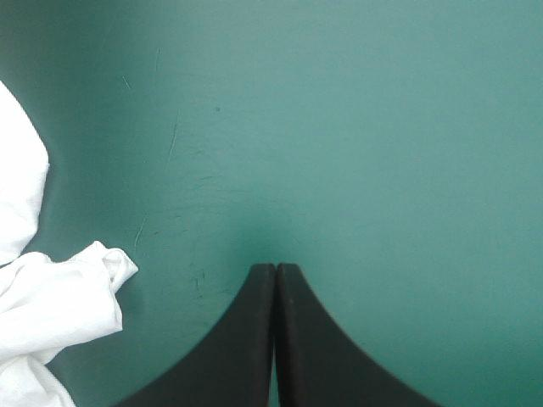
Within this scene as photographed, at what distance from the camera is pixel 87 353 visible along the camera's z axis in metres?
0.31

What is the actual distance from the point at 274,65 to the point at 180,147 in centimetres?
10.0

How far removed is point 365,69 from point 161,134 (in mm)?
171

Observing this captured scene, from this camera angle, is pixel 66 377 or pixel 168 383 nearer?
pixel 168 383

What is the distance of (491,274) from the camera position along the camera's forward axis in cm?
32.5

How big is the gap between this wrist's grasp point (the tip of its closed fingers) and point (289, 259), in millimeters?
201

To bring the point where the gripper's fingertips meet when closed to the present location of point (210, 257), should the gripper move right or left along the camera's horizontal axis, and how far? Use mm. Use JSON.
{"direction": "left", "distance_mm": 47}

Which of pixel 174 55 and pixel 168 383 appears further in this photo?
pixel 174 55

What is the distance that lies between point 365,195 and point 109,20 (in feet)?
0.81

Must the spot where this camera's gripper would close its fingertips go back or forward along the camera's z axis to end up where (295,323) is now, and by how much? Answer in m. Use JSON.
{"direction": "back", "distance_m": 0.036}

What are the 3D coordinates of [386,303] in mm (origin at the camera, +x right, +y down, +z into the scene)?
(88, 91, 320)

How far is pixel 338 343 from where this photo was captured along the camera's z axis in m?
0.08

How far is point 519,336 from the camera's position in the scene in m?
0.32

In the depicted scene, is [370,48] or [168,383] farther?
[370,48]

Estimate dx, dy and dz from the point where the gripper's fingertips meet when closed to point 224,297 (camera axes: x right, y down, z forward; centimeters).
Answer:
(-3.6, 5.3, 19.4)

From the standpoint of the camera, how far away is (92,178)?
12.69 inches

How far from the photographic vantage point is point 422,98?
339 millimetres

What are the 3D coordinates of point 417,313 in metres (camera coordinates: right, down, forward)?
(0.111, 0.098, 0.319)

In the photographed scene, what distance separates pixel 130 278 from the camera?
1.032ft

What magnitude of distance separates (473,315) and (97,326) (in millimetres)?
274

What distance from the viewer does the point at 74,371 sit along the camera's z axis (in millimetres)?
305

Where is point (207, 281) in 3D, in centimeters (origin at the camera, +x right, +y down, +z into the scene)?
(-4.8, 7.4, 31.7)

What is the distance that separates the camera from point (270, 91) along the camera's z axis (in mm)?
336

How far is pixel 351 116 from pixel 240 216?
119 mm

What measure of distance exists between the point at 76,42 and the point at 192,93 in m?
0.10
